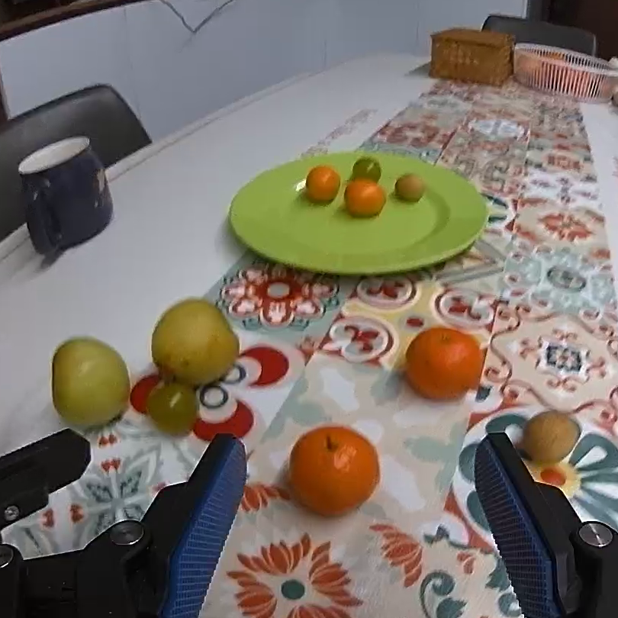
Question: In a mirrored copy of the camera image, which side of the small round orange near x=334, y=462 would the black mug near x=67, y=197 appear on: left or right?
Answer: Right.

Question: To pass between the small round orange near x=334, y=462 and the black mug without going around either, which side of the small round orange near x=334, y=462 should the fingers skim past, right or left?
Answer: Left.

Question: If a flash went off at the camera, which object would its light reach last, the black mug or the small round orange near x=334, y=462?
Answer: The black mug.

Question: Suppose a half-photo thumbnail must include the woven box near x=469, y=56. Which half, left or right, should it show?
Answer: Right.

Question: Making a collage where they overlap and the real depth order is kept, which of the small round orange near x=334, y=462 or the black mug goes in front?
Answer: The small round orange.

